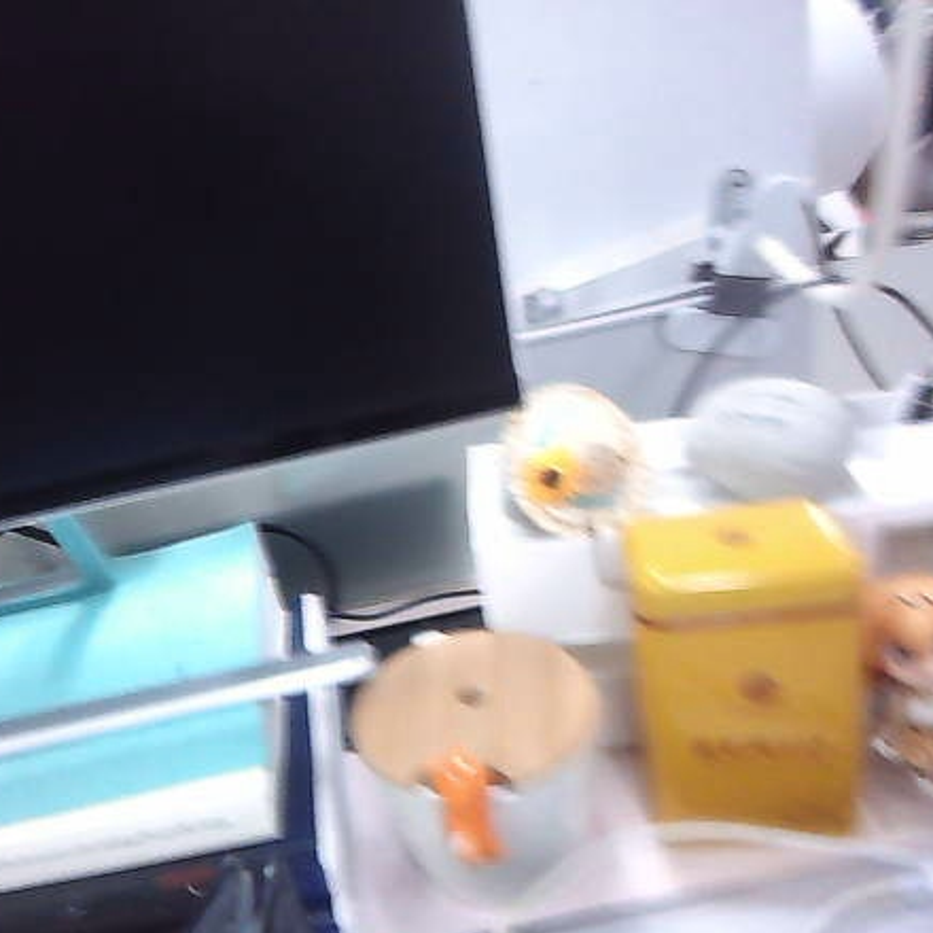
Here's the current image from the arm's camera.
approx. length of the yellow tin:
13.5 cm.
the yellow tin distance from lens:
36.6 cm.
